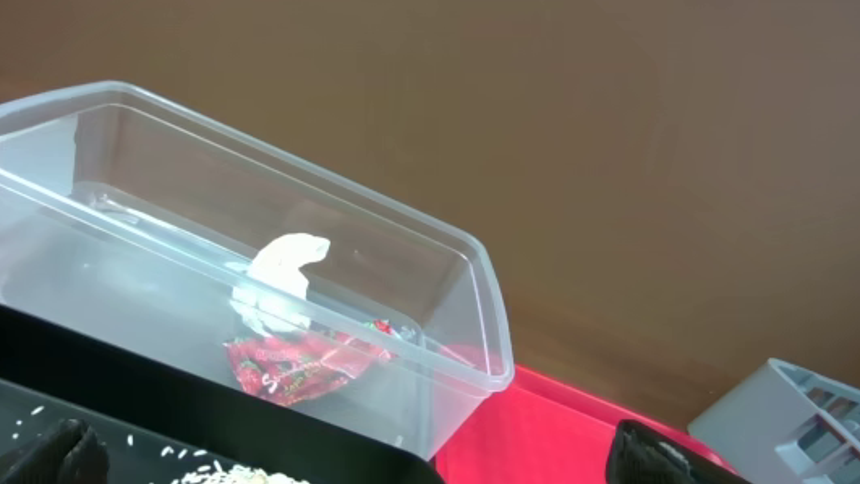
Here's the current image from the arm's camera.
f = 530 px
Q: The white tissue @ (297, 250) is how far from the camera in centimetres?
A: The camera is 38.0 cm from the white tissue @ (297, 250).
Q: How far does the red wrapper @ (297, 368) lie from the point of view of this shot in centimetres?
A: Its depth is about 27.6 cm.
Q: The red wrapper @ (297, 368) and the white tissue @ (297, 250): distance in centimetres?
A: approx 12.3 cm
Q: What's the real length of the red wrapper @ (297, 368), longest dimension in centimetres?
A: Estimated 7.4 cm.
